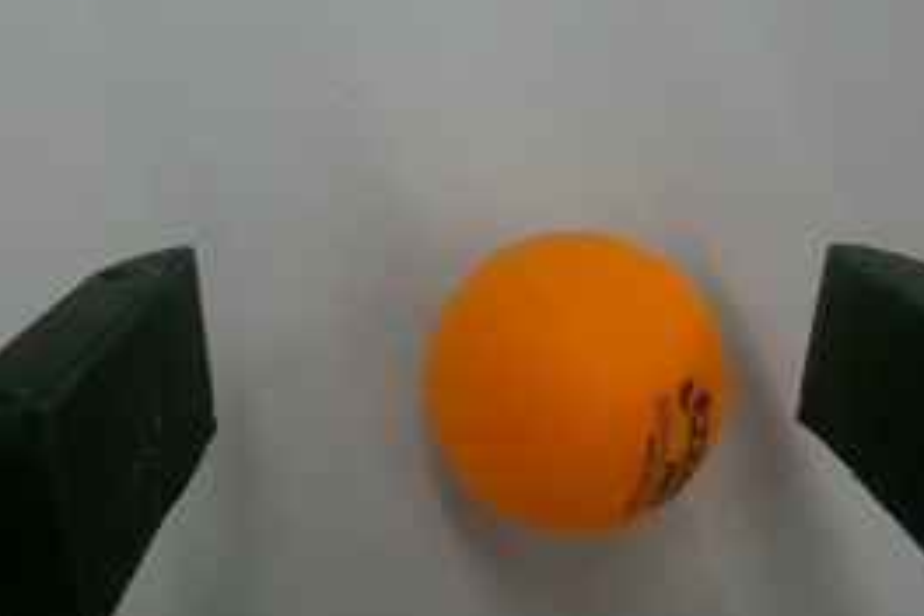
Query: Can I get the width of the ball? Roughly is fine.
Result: approximately 4 centimeters
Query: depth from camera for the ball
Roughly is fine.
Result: approximately 9 centimeters
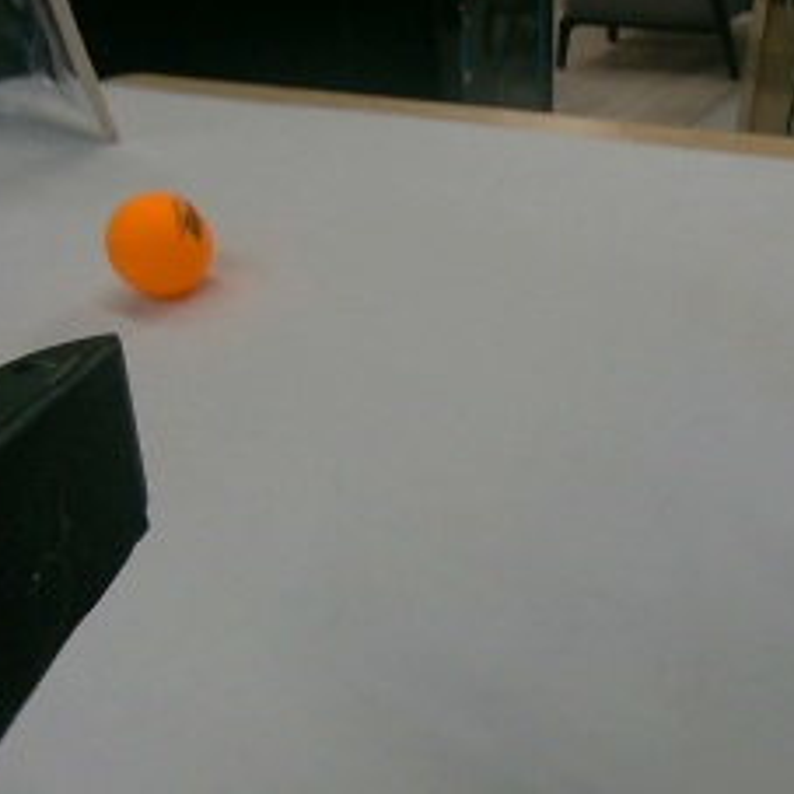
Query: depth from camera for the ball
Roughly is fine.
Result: approximately 29 centimeters
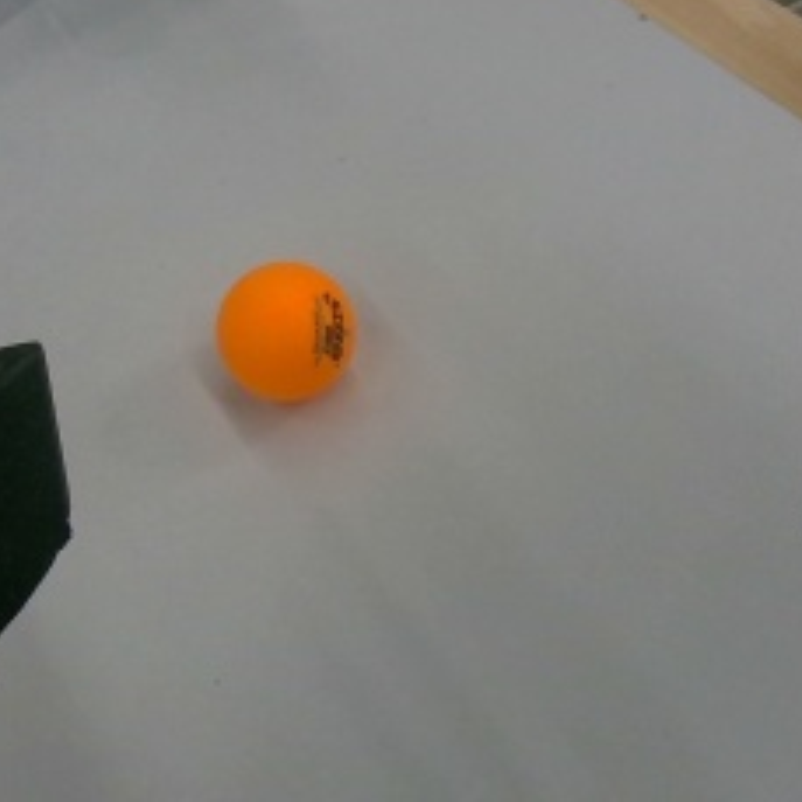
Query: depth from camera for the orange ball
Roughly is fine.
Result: approximately 20 centimeters
